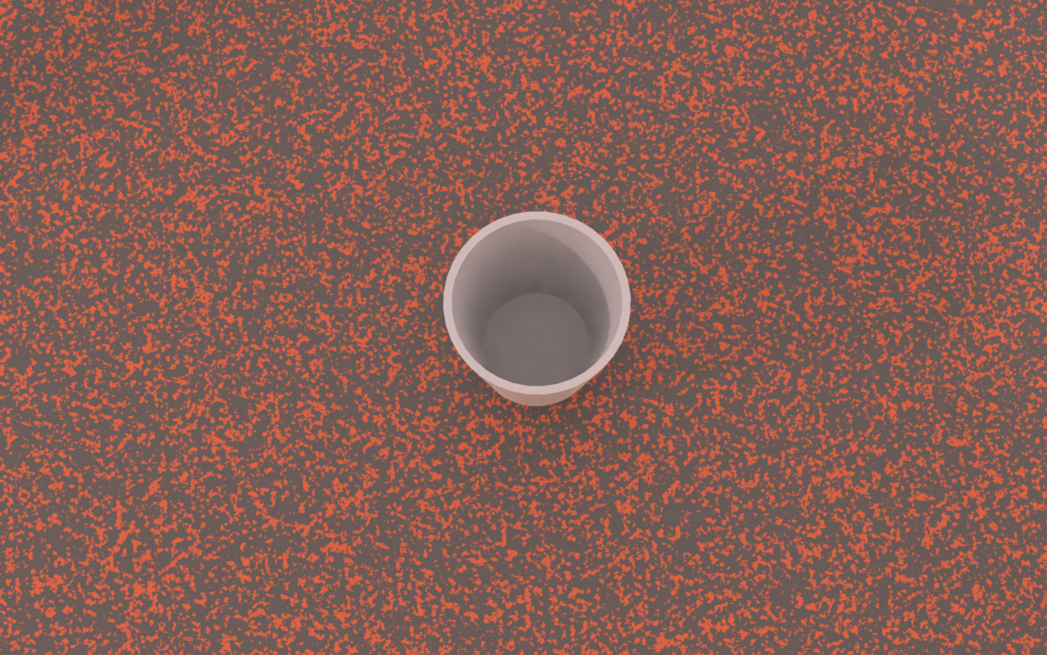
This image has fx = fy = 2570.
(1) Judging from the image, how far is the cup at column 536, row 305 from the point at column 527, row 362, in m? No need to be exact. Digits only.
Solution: 0.02
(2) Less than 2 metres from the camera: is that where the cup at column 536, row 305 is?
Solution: yes
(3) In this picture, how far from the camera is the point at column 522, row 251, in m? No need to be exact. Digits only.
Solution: 0.96
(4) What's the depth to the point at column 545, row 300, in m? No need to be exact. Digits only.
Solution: 1.00
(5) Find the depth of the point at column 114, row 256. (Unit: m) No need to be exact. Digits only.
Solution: 1.01
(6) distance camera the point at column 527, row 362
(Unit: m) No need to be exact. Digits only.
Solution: 1.00
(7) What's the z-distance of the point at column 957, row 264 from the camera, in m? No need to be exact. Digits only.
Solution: 1.01
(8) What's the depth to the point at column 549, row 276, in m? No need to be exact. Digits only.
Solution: 0.98
